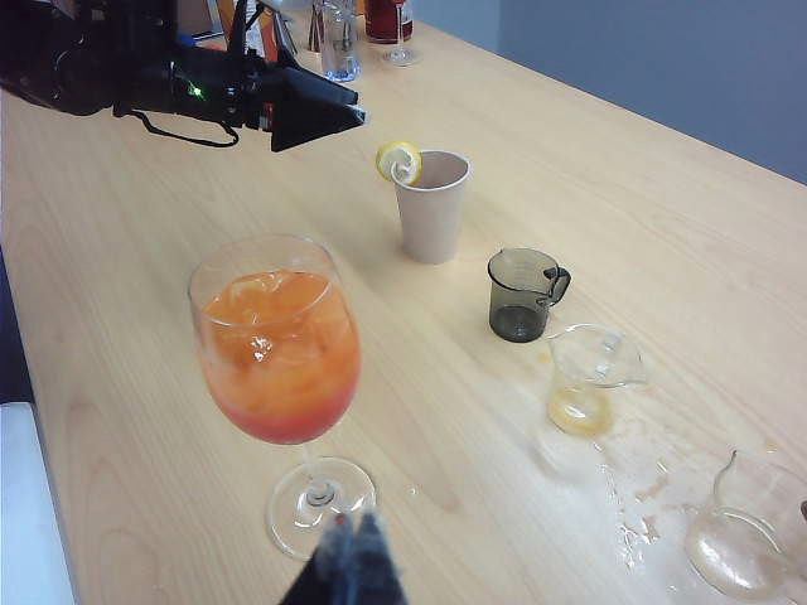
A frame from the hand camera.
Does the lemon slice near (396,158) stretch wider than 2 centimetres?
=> yes
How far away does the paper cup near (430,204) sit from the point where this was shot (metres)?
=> Maybe 0.521 metres.
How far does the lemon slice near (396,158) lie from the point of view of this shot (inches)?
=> About 21.6 inches.
